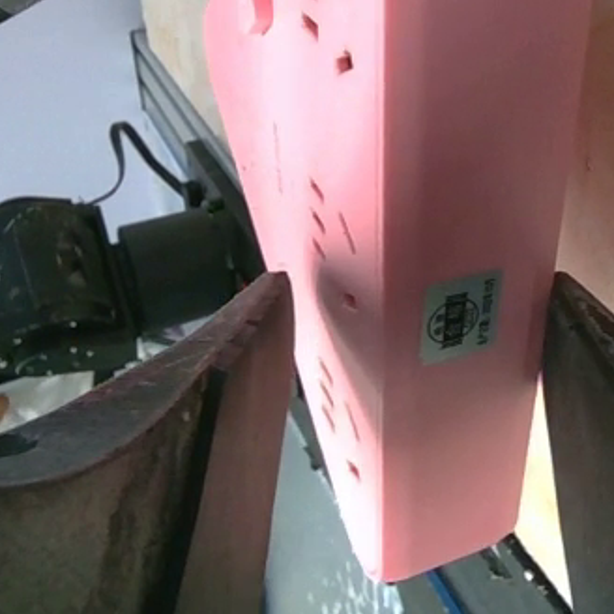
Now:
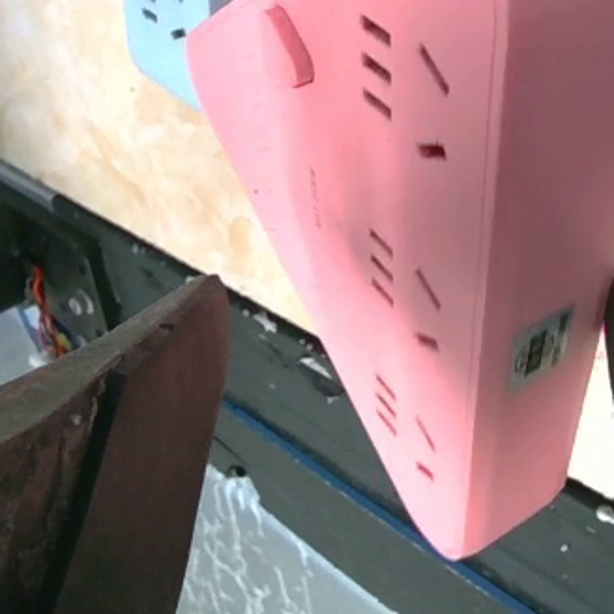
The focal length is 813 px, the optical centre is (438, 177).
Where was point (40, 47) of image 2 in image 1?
hidden
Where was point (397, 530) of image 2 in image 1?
out of view
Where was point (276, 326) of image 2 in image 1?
hidden
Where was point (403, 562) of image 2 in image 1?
out of view
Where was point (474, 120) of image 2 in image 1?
moved
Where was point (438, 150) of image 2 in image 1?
moved
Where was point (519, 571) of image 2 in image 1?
out of view
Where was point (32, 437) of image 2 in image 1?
on the gripper
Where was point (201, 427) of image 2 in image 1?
on the gripper
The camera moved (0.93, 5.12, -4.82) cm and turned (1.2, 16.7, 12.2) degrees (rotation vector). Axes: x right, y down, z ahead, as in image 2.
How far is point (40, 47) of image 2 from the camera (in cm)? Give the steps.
Same point in image 1: hidden, so can't triangulate
Depth ≈ 36.3 cm
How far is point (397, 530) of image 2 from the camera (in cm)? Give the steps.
Same point in image 1: out of view, so can't triangulate
Depth ≈ 30.4 cm
